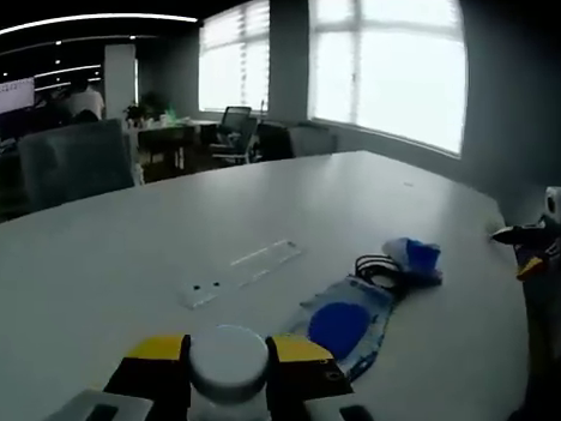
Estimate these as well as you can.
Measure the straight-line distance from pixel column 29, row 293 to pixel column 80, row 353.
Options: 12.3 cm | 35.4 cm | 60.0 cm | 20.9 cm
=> 20.9 cm
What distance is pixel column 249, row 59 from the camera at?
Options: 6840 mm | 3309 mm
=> 3309 mm
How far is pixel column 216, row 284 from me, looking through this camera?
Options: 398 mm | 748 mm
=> 398 mm
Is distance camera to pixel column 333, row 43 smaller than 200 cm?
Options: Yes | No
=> No
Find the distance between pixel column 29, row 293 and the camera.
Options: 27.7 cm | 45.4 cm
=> 27.7 cm
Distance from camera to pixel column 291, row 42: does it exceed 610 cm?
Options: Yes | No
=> No
